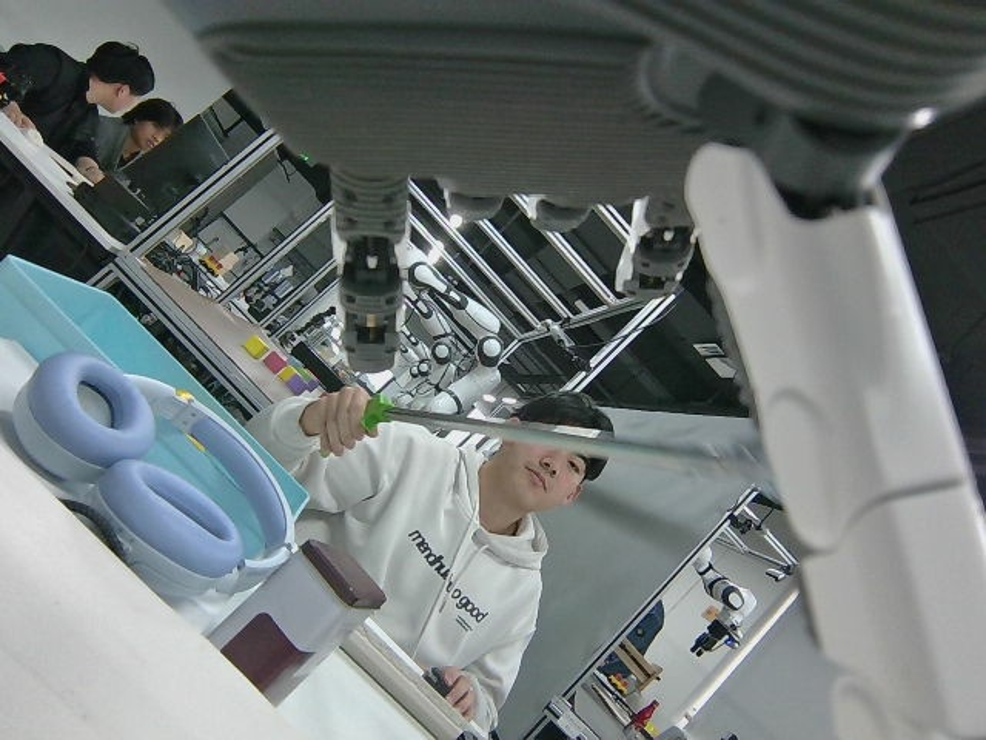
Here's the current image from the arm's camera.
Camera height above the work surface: 15.8 centimetres.
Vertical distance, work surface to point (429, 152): 18.4 centimetres.
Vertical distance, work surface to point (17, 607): 0.0 centimetres.
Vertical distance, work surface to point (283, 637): 0.0 centimetres.
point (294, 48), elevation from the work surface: 17.8 centimetres.
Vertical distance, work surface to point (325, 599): 3.5 centimetres.
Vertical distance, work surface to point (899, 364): 19.4 centimetres.
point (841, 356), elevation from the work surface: 19.2 centimetres.
